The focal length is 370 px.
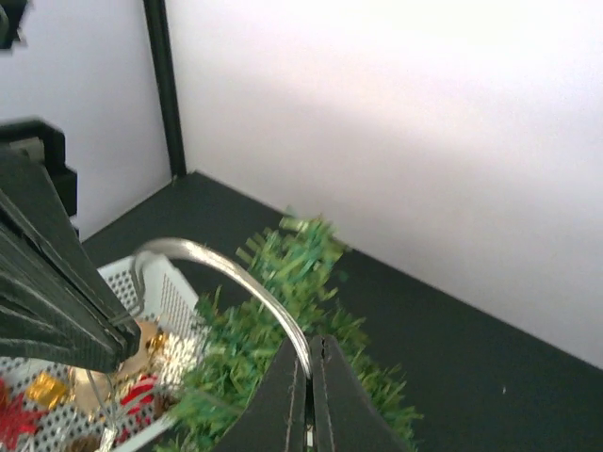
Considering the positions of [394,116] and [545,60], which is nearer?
[545,60]

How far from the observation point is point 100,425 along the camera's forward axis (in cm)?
50.1

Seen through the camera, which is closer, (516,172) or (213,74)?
(516,172)

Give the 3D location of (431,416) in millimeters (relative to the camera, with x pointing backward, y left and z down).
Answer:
(-564, -206, 293)

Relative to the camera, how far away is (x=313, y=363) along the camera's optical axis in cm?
7.8

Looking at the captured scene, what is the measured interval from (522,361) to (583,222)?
0.271 metres

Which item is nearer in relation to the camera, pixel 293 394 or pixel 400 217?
pixel 293 394

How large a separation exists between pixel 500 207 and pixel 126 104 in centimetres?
72.7

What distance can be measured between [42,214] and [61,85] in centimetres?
63.2

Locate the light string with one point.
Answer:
(226, 273)

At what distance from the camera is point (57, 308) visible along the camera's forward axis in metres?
0.113

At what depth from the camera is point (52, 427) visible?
0.493 metres

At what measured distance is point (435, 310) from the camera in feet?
2.314

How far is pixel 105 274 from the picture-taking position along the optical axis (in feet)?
1.861

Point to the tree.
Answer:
(247,331)

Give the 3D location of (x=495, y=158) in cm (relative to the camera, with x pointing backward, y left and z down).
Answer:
(-54.2, -29.2, -10.1)

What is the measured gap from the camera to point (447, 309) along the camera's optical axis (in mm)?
710

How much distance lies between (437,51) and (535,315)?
0.494 meters

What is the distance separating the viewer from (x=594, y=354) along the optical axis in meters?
0.643
